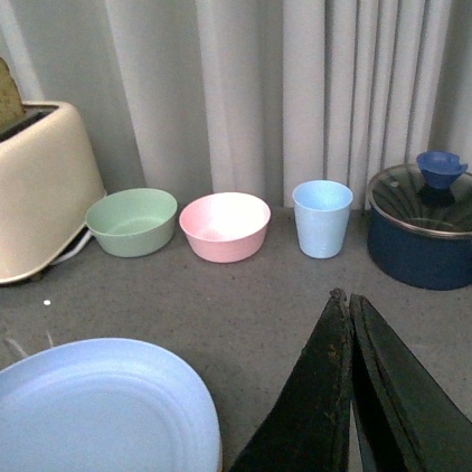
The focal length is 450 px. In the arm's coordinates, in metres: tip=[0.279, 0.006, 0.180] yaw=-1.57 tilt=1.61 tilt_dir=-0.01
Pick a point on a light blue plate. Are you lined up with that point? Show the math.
Light blue plate: at (76, 404)
Spot straight below the gripper: below the image
Error right in the image: about -0.204 m
Error up in the image: about 0.174 m
Image right, in the arm's axes = (cos(yaw), sin(yaw)) = (cos(-1.57), sin(-1.57)) = (0.001, -1.000)
Image up, in the arm's axes = (-sin(yaw), cos(yaw)) = (1.000, 0.001)
Move = error right * image right + error up * image up = -0.204 * (0.001, -1.000) + 0.174 * (1.000, 0.001) = (0.174, 0.204) m
Goal = tip + move = (0.279, 0.006) + (0.174, 0.204) = (0.453, 0.210) m
Distance to move = sqrt(0.174^2 + 0.204^2) = 0.268 m
Lined up (within 0.02 m)? 0.268 >= 0.02, so no
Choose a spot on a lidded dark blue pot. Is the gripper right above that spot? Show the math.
Lidded dark blue pot: at (436, 227)
Spot straight below the gripper: below the image
Error right in the image: about 0.138 m
Error up in the image: about 0.347 m
Image right, in the arm's axes = (cos(yaw), sin(yaw)) = (cos(-1.57), sin(-1.57)) = (0.001, -1.000)
Image up, in the arm's axes = (-sin(yaw), cos(yaw)) = (1.000, 0.001)
Move = error right * image right + error up * image up = 0.138 * (0.001, -1.000) + 0.347 * (1.000, 0.001) = (0.347, -0.138) m
Goal = tip + move = (0.279, 0.006) + (0.347, -0.138) = (0.626, -0.132) m
Distance to move = sqrt(0.347^2 + (-0.138)^2) = 0.373 m
Lined up (within 0.02 m)? 0.373 >= 0.02, so no
